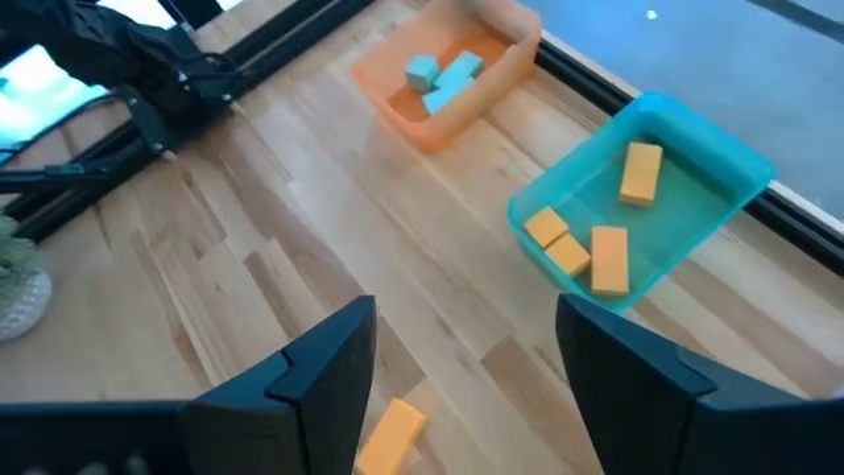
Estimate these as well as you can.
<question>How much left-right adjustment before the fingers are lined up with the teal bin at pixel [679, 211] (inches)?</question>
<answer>Right 8.8in</answer>
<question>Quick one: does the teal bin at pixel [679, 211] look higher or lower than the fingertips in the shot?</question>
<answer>Higher</answer>
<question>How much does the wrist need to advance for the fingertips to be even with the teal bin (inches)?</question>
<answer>11.4in</answer>
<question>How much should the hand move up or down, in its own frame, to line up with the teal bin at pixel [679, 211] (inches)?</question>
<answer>Down 2.4in</answer>
